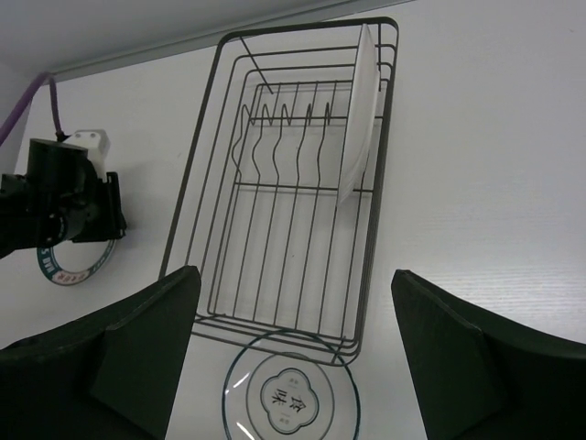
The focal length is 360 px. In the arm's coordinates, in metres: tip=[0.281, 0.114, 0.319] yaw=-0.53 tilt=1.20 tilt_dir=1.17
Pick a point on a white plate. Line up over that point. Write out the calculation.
White plate: at (367, 75)
Going straight down, the gripper lands at: (382, 320)
Gap right in the picture ≈ 0.025 m, ignoring height (the point only appears left of the landing spot because of the viewpoint)
Gap up in the picture ≈ 0.214 m
Picture right, in the arm's axes = (cos(yaw), sin(yaw)) = (cos(-0.53), sin(-0.53)) = (0.863, -0.506)
Picture up, in the arm's axes = (-sin(yaw), cos(yaw)) = (0.506, 0.863)
Move = gap right · picture right + gap up · picture up = 0.025 · (0.863, -0.506) + 0.214 · (0.506, 0.863) = (0.130, 0.172) m
New position = tip + move = (0.281, 0.114) + (0.130, 0.172) = (0.411, 0.286) m
Length of the move = √(0.130² + 0.172²) = 0.216 m
Already lined up (within 0.02 m)? 0.216 ≥ 0.02, so no
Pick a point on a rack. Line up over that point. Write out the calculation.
Rack: at (284, 256)
Going straight down, the gripper lands at: (382, 320)
Gap right in the picture ≈ -0.129 m
Gap up in the picture ≈ 0.093 m
Picture right, in the arm's axes = (cos(yaw), sin(yaw)) = (cos(-0.53), sin(-0.53)) = (0.863, -0.506)
Picture up, in the arm's axes = (-sin(yaw), cos(yaw)) = (0.506, 0.863)
Move = gap right · picture right + gap up · picture up = -0.129 · (0.863, -0.506) + 0.093 · (0.506, 0.863) = (-0.064, 0.146) m
New position = tip + move = (0.281, 0.114) + (-0.064, 0.146) = (0.217, 0.260) m
Length of the move = √((-0.064)² + 0.146²) = 0.159 m
Already lined up (within 0.02 m)? 0.159 ≥ 0.02, so no
